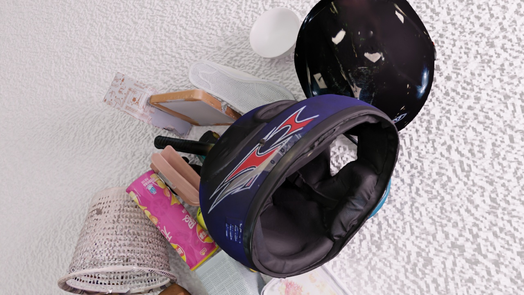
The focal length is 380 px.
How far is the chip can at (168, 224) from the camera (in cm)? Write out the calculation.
Opposite edges: (138, 177), (206, 259)
Physical size across the view ≈ 21.7 cm
Size in the image = √((206 − 138)² + (259 − 177)²) = 107 px
Distance from the camera = focal length × physical size ÷ size in the image = 380 × 21.7 ÷ 107 = 77.1 cm
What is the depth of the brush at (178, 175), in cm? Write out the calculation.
Opposite edges: (152, 154), (199, 204)
Physical size across the view ≈ 14.2 cm
Size in the image = √((199 − 152)² + (204 − 154)²) = 69 px
Distance from the camera = focal length × physical size ÷ size in the image = 380 × 14.2 ÷ 69 = 78.2 cm
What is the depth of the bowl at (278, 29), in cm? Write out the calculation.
Opposite edges: (249, 32), (298, 32)
Physical size across the view ≈ 10.7 cm
Size in the image = 298 − 249 = 49 px
Distance from the camera = focal length × physical size ÷ size in the image = 380 × 10.7 ÷ 49 = 83.0 cm
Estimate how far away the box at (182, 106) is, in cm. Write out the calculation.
Opposite edges: (114, 77), (231, 124)
Physical size across the view ≈ 28.2 cm
Size in the image = √((231 − 114)² + (124 − 77)²) = 126 px
Distance from the camera = focal length × physical size ÷ size in the image = 380 × 28.2 ÷ 126 = 85.0 cm
